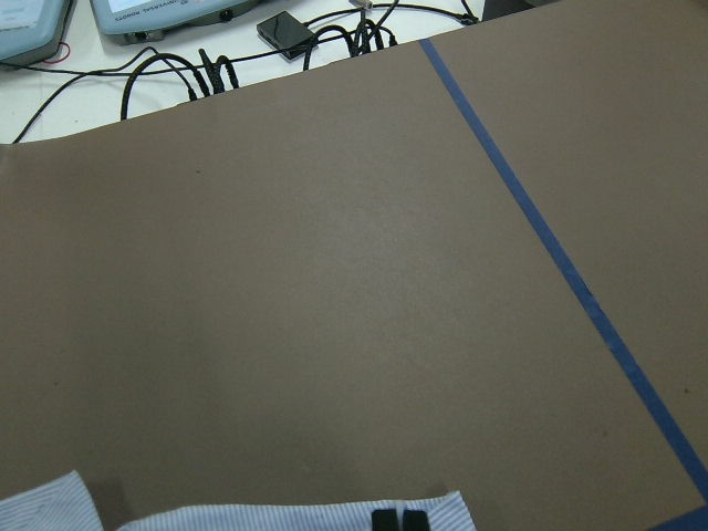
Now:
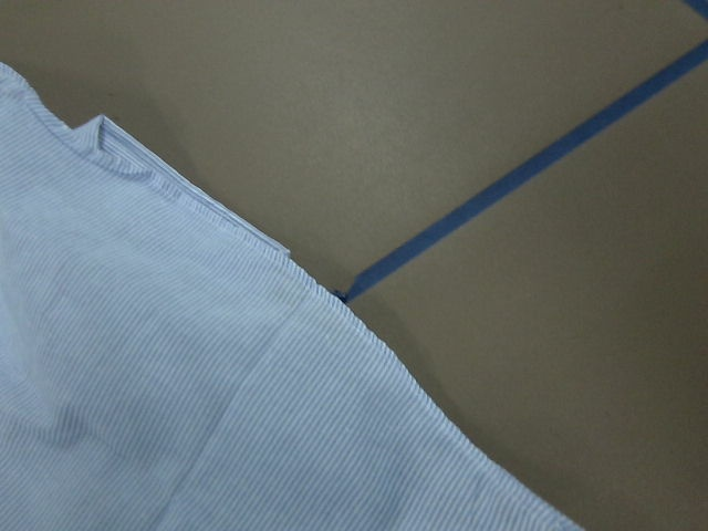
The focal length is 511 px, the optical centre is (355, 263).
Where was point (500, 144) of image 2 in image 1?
out of view
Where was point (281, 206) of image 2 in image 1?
out of view
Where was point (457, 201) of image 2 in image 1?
out of view
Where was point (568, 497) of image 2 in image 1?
out of view
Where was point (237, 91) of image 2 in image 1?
[183, 395]
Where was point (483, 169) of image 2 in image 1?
out of view
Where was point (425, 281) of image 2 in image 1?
out of view
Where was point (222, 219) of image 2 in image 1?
out of view
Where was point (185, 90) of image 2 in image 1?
[134, 374]
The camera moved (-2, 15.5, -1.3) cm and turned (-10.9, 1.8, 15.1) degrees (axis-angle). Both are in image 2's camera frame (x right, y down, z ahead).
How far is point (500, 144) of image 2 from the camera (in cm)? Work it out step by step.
Match in image 1: out of view, so can't triangulate
Depth by eye ≈ 28.5 cm
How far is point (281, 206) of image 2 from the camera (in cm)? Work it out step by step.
Match in image 1: out of view, so can't triangulate
Depth by eye ≈ 29.3 cm
